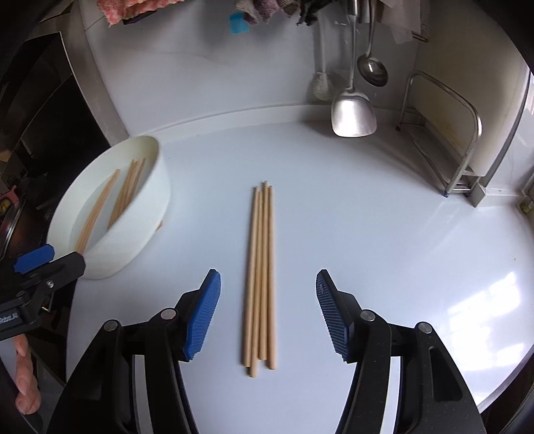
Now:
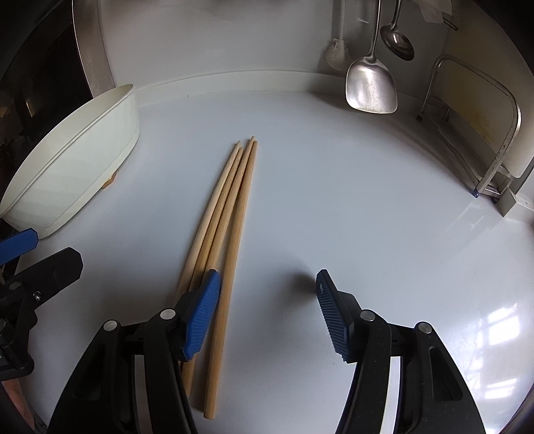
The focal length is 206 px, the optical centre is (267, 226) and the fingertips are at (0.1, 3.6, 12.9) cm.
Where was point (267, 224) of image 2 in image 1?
[291, 250]
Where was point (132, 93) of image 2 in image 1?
[163, 151]
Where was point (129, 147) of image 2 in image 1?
[168, 196]
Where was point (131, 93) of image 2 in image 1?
[162, 152]
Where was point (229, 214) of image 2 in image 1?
[266, 247]
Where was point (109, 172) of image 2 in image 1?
[158, 219]
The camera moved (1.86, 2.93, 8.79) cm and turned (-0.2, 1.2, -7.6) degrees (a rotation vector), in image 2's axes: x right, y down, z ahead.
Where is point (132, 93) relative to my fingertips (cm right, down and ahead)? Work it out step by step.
In image 1: (163, 151)
Lens distortion: too large to triangulate
Depth by eye ≈ 16.9 cm
Right of the camera ≈ -16.5 cm
Down from the camera ≈ -16.2 cm
From the fingertips = (right, down, depth) - fingertips = (-16.5, -16.2, 16.9) - (0.1, 3.6, 12.9) = (-16.6, -19.8, 4.0) cm
Between the fingers? no
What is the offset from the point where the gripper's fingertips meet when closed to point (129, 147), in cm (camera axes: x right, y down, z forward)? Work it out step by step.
In image 1: (168, 196)
Lens distortion: too large to triangulate
Depth by eye ≈ 19.9 cm
Right of the camera ≈ -17.3 cm
Down from the camera ≈ -9.8 cm
From the fingertips = (right, down, depth) - fingertips = (-17.3, -9.8, 19.9) - (0.1, 3.6, 12.9) = (-17.4, -13.4, 7.0) cm
Between the fingers? no
